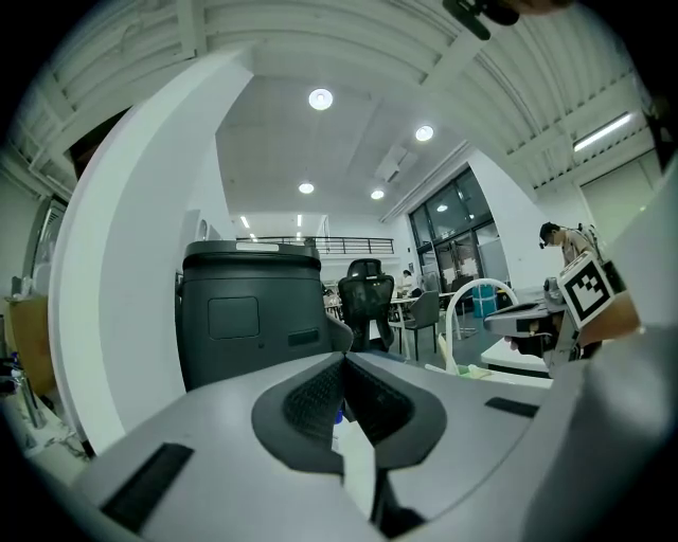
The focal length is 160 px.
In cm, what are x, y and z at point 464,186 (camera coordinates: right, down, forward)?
(377.7, -264.3, 383.2)

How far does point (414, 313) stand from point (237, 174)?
6.322 meters

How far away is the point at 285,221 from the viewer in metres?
6.092

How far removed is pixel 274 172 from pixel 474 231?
255.40 inches

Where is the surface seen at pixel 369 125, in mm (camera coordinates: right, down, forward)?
(749, -3902, 3307)

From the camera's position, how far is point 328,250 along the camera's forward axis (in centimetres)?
625.5

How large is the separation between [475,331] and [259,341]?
10.268 ft

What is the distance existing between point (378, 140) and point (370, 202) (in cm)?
279.1

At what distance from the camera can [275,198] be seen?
18.289ft

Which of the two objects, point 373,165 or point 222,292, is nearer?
point 222,292

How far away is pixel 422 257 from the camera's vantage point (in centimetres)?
568.5

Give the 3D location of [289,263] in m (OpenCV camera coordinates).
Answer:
(-0.181, -0.036, 0.554)

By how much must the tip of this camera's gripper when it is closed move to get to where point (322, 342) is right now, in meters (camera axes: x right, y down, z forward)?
(-0.076, 0.208, 0.463)

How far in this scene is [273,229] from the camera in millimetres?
6000

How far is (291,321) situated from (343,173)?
5.712 meters

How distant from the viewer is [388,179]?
15.772 ft

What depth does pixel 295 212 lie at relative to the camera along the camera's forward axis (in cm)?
623.0

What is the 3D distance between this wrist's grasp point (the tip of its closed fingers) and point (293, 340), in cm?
46.3

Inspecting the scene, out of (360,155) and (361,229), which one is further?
(361,229)

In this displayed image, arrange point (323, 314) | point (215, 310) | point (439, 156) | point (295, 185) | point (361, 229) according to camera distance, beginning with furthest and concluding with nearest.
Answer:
point (361, 229), point (295, 185), point (439, 156), point (323, 314), point (215, 310)

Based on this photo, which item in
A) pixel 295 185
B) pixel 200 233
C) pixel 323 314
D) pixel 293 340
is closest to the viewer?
pixel 293 340

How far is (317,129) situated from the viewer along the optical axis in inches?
136.24

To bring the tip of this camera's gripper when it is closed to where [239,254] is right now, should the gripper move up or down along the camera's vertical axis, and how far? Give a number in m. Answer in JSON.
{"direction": "up", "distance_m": 0.110}

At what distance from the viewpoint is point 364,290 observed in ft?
4.198

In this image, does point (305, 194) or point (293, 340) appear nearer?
point (293, 340)

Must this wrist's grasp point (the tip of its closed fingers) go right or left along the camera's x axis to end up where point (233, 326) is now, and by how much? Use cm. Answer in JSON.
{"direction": "left", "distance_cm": 33.2}

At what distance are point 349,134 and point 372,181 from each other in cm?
197.5
